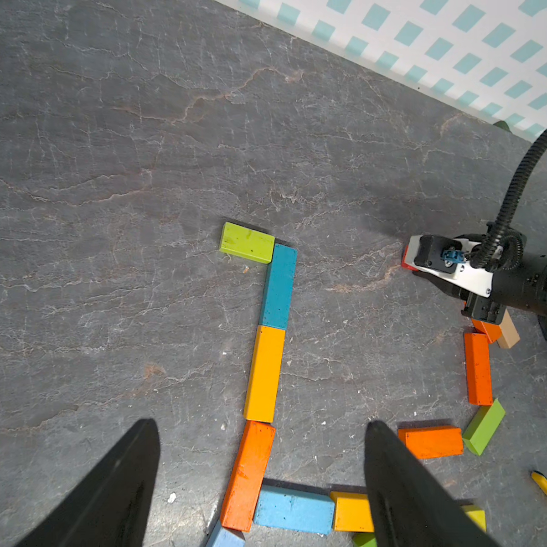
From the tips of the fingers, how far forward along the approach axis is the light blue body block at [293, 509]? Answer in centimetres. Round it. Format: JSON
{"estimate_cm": 11}
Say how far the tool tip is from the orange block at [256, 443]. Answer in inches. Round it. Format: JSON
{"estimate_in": 10}
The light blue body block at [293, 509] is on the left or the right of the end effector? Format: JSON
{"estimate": "right"}
